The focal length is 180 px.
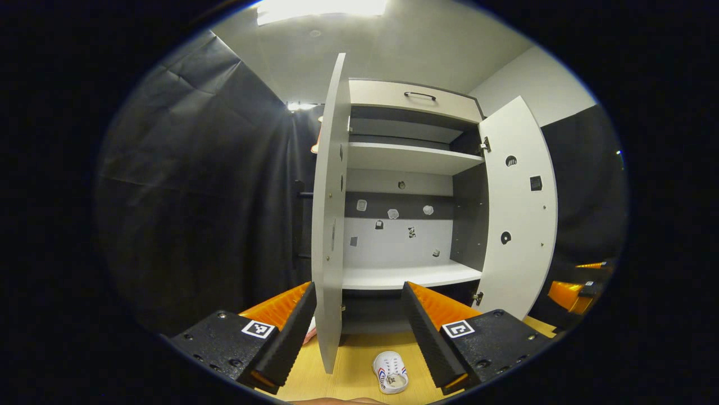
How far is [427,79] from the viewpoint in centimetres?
137.7

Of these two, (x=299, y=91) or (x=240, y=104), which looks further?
(x=299, y=91)

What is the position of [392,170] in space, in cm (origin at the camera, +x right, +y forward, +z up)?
(14.6, 74.4, 16.5)

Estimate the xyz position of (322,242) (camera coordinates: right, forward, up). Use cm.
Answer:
(-4.4, 20.6, -5.1)

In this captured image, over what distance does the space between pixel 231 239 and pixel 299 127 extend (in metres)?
0.867

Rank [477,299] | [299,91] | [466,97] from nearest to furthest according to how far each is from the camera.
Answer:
[477,299], [466,97], [299,91]

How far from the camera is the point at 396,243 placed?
73.3 cm

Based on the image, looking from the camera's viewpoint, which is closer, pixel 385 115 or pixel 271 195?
pixel 385 115

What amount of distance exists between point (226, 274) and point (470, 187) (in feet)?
3.387

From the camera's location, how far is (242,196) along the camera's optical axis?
655 mm

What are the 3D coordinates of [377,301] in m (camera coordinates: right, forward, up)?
(0.077, 0.645, -0.458)

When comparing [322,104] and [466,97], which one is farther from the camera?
[322,104]

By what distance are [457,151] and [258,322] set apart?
0.890 metres

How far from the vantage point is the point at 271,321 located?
7.8 centimetres

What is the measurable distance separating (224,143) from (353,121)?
0.523 m

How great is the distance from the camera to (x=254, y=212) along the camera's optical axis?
0.741 meters

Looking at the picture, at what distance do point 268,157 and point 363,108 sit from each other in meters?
0.587

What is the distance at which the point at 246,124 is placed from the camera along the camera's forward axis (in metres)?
0.615

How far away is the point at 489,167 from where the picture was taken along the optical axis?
1.565 ft

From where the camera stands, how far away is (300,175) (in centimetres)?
99.2

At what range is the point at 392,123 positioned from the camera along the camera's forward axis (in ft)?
2.121

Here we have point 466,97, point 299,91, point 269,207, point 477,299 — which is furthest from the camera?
point 299,91

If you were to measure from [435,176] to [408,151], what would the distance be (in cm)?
28.7
